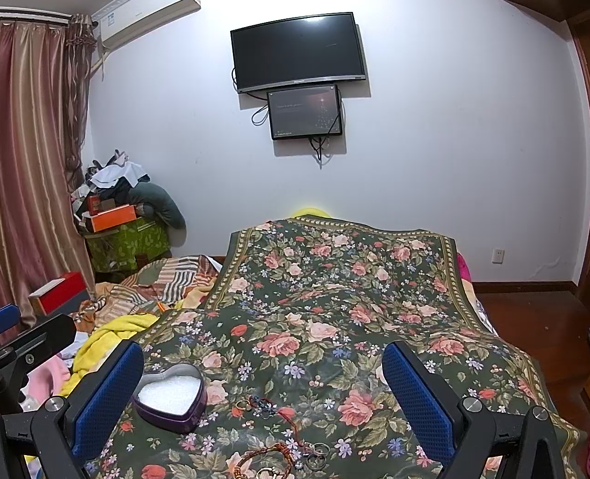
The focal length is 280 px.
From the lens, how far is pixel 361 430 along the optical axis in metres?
0.263

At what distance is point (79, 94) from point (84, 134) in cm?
34.7

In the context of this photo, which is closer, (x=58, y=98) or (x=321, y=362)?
(x=321, y=362)

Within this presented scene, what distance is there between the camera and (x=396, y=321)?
58.3 cm

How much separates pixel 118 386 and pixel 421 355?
38.2 cm

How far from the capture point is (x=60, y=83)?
1346mm

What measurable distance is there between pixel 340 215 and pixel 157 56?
1680 millimetres

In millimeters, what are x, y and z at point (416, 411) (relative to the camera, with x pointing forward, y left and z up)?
(77, -43, -56)

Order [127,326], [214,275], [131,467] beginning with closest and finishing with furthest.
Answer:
1. [131,467]
2. [127,326]
3. [214,275]

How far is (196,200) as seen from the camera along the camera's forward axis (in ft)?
5.930

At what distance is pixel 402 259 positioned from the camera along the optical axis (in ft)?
2.721

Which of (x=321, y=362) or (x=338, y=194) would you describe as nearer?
(x=321, y=362)

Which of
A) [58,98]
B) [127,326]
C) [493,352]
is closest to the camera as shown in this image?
[493,352]

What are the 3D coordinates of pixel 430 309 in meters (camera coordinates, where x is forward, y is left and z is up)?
(0.671, -0.361, -0.174)

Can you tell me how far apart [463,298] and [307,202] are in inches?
44.36

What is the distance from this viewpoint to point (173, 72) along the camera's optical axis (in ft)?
5.116

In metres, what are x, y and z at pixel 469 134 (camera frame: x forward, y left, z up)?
(1.353, -1.027, 0.625)

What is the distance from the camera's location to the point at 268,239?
892 millimetres

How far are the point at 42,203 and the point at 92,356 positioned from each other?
5.061 ft

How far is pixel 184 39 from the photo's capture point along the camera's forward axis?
57.88 inches

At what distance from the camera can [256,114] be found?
5.155 ft

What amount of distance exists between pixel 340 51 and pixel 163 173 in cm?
138.9

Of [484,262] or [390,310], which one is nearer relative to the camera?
[390,310]
